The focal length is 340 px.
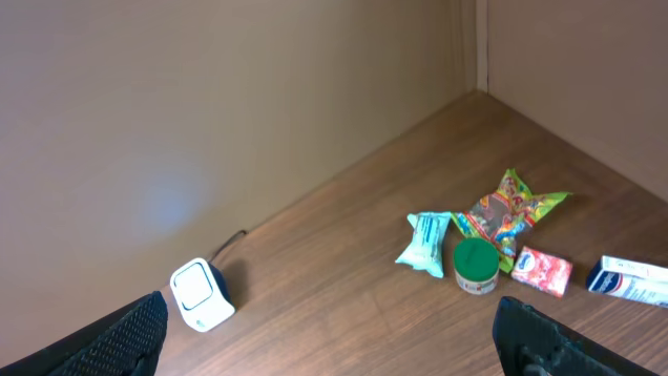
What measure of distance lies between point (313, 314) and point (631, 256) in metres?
0.535

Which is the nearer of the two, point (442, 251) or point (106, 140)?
point (106, 140)

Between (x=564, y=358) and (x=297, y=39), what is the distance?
0.601 m

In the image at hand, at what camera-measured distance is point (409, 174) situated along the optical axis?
76.9 centimetres

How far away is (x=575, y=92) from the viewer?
61.8cm

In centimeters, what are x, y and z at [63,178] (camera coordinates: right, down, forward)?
(-45.1, -1.7, 55.7)

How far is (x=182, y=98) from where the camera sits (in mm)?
562

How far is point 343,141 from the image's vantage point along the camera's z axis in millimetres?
779

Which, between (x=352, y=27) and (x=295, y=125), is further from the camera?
(x=295, y=125)

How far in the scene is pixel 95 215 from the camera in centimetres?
62.6

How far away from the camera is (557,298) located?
1.753 ft

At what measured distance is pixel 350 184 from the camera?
0.810 m

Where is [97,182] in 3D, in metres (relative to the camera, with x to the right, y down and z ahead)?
(-0.415, -0.010, 0.587)

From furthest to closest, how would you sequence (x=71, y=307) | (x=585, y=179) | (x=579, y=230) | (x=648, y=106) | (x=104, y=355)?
(x=71, y=307) > (x=585, y=179) > (x=579, y=230) > (x=648, y=106) > (x=104, y=355)

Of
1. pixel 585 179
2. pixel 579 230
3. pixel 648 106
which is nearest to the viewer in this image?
pixel 648 106

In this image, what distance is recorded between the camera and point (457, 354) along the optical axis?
53.3 centimetres

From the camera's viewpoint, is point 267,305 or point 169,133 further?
point 267,305

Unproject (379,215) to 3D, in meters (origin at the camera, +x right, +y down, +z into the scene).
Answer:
(0.098, 0.059, 0.733)

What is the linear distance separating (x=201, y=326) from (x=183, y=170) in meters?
0.317

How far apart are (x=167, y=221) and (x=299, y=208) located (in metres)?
0.290

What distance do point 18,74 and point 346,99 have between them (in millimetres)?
521

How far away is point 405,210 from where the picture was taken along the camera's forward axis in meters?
0.717

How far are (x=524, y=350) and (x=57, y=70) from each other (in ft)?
2.010
